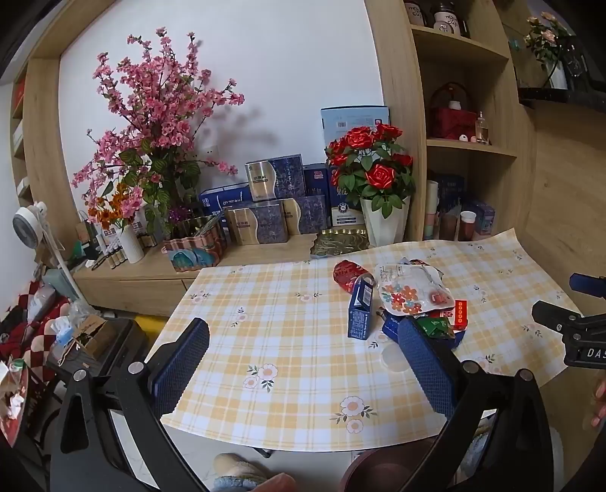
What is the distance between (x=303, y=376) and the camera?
0.387 metres

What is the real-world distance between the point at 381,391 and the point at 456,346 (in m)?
0.185

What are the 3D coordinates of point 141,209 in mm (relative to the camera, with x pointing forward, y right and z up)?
(1038, -867, 232)

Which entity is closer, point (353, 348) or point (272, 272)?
point (353, 348)

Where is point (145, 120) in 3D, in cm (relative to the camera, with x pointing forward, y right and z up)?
(66.4, -62.2, 52.2)

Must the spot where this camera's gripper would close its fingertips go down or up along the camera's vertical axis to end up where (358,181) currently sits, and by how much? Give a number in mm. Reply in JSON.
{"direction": "up", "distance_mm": 241}

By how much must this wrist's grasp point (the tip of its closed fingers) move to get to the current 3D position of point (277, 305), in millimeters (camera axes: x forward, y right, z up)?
(441, -60, -100)

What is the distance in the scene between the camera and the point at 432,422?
0.255 m

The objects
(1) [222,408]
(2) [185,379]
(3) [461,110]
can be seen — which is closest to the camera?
(2) [185,379]

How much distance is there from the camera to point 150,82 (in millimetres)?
594

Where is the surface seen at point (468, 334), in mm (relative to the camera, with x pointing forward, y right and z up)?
(384, 360, -179)

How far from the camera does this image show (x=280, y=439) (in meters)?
0.280

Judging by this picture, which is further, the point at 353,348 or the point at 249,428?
the point at 353,348

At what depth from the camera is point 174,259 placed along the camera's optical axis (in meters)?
0.820

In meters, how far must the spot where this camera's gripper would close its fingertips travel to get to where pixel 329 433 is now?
0.295

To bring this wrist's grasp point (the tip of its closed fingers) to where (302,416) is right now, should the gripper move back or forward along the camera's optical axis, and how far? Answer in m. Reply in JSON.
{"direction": "forward", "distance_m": 0.185}

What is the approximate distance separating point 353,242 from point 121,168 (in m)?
1.023

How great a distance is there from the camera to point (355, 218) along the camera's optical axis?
0.972 metres

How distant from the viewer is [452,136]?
68.0 cm

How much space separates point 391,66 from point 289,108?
458 mm

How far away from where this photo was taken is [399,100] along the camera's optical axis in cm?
62.9

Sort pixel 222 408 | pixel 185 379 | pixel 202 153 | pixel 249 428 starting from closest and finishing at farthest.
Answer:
pixel 185 379
pixel 249 428
pixel 222 408
pixel 202 153

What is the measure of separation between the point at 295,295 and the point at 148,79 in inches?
39.37

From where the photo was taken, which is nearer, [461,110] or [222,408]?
[222,408]

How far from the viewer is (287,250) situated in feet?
2.881

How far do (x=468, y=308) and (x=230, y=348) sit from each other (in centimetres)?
56.1

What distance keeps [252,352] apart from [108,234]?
1.351 m
